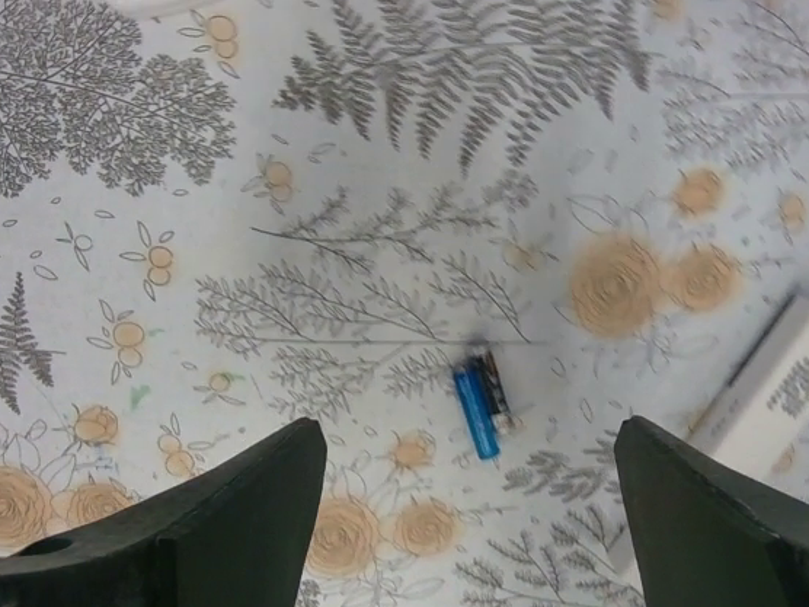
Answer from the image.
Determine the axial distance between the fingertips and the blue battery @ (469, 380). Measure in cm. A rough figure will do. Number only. 9
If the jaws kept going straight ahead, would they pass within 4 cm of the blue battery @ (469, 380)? no
